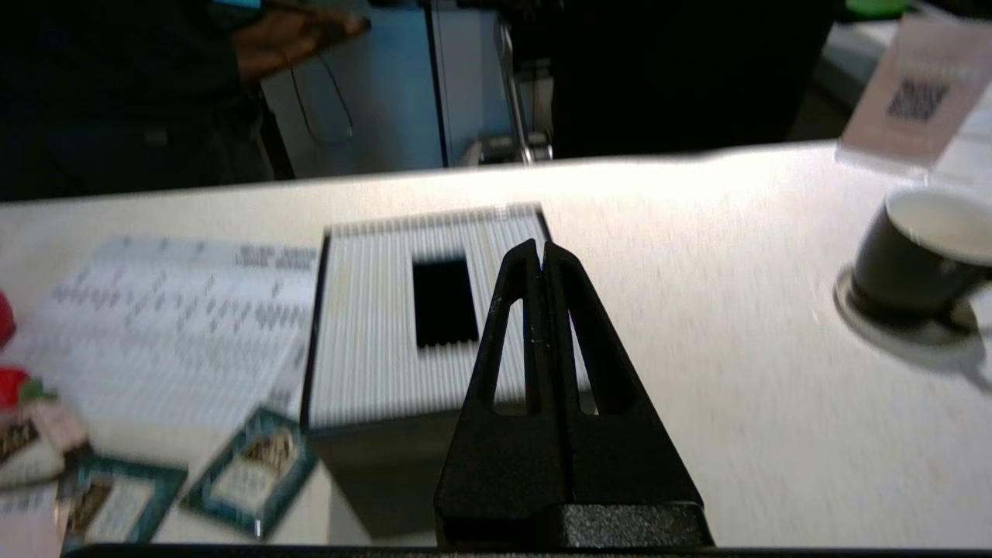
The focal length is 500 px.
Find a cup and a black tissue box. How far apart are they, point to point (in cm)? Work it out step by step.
Cup: at (907, 263), depth ≈ 37.9 cm
Black tissue box: at (422, 311), depth ≈ 25.6 cm
Gap in the image plane ≈ 34.9 cm
Depth gap = 37.9 − 25.6 = 12.3 cm
Total distance = √(gap in the image plane² + depth gap²) = √(34.9² + 12.3²) = 37.0 cm
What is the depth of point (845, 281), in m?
0.458
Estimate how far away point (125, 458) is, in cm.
34.7
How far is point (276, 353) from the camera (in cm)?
42.3
